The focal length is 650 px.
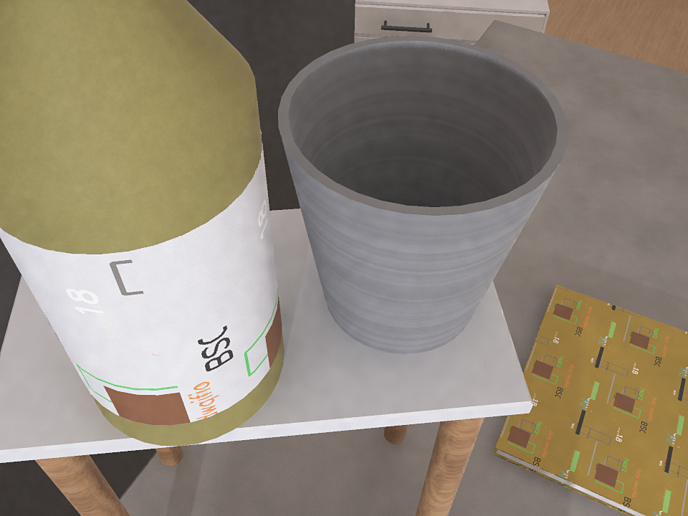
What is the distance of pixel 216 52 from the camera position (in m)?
0.141

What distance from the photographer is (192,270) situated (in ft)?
0.498

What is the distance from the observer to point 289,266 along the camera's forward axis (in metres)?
0.260

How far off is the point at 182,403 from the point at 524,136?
0.133 m

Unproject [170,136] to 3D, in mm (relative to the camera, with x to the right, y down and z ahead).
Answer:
(-34, -24, 130)

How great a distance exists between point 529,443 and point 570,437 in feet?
0.093

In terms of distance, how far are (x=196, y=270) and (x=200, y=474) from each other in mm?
303

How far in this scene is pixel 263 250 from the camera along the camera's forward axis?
6.91 inches

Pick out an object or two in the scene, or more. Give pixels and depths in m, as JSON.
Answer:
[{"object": "cup", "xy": [416, 155], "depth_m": 0.242}]

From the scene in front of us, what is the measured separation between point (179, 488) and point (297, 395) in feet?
0.757

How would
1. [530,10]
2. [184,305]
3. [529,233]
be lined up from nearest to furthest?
[184,305], [529,233], [530,10]

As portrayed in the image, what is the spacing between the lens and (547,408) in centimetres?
44.0

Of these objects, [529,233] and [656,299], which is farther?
[529,233]

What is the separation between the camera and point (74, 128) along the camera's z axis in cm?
12.3

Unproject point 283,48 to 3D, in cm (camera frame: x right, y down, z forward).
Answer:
(-7.1, -24.4, 76.1)

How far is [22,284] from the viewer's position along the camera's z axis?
0.828 ft

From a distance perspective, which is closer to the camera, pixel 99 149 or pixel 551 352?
pixel 99 149

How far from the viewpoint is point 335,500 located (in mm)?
408
